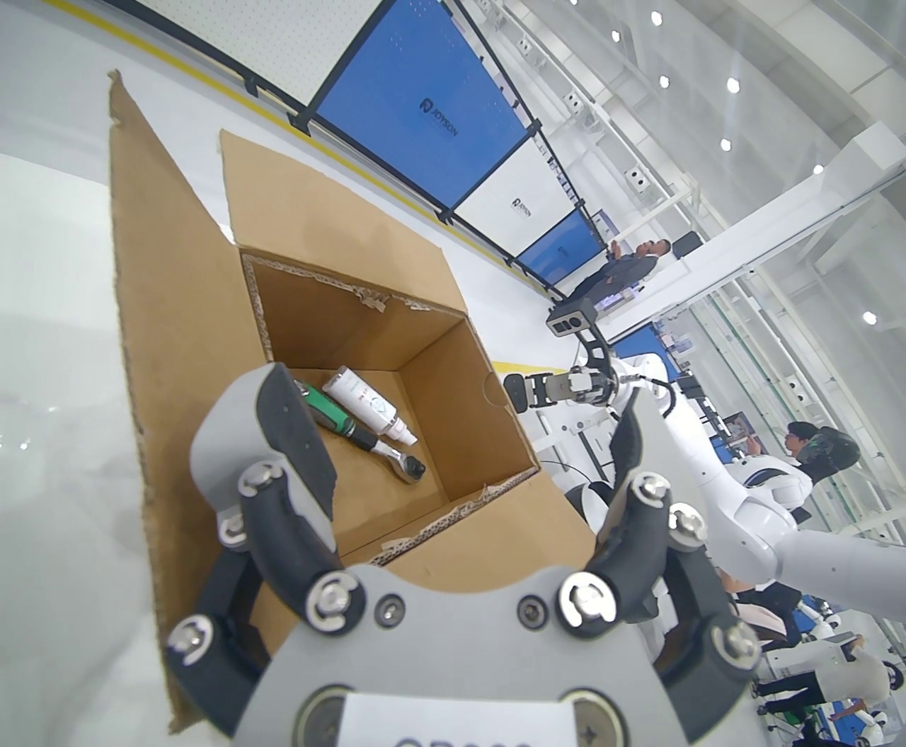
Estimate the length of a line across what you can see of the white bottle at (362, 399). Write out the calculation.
True size ≈ 14.3 cm
Opposite edges: (332, 376), (415, 442)
Size in the image = √((415 − 332)² + (442 − 376)²) = 106 px
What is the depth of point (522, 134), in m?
2.845
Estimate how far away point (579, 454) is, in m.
2.898
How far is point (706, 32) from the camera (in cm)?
491.6
